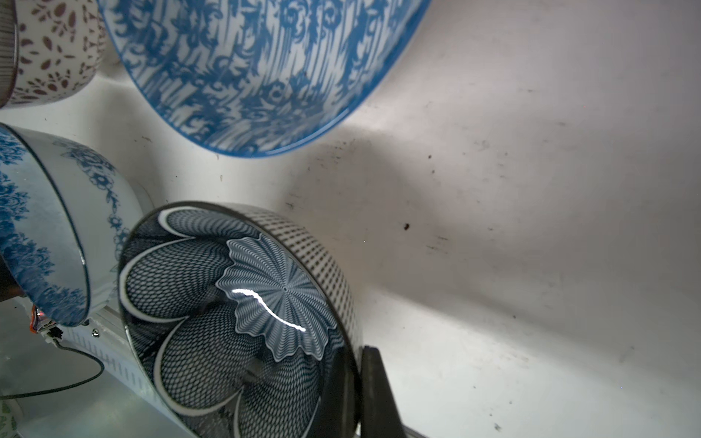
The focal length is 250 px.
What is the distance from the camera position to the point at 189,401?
0.395 ft

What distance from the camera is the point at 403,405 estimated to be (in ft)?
0.478

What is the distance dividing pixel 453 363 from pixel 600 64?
5.04 inches

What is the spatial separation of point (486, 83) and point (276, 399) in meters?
0.162

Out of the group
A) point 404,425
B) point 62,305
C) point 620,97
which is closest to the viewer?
point 620,97

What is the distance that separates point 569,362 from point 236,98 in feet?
0.561

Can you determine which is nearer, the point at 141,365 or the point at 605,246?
the point at 605,246

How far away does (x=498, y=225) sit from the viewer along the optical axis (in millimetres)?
104

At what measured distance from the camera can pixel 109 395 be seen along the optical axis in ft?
1.002

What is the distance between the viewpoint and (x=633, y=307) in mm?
93

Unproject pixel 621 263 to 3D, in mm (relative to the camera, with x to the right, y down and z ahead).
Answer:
(100, 15, 92)

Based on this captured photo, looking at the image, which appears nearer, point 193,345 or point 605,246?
point 605,246

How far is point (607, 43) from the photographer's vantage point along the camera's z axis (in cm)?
7.9

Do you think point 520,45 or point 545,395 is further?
point 545,395

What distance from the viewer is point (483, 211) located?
0.104 meters

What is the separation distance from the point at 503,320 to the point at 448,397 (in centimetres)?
5.3

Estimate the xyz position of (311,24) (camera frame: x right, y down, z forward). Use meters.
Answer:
(-0.016, -0.076, 0.104)

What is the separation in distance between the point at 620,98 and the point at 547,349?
94mm

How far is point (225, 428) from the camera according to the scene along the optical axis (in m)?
0.120

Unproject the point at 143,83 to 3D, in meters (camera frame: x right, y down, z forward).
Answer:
(-0.068, -0.041, 0.082)

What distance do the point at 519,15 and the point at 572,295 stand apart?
0.328ft

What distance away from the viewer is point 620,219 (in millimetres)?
89

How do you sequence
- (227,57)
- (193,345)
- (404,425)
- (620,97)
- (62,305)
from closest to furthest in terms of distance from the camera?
(620,97) → (227,57) → (193,345) → (404,425) → (62,305)
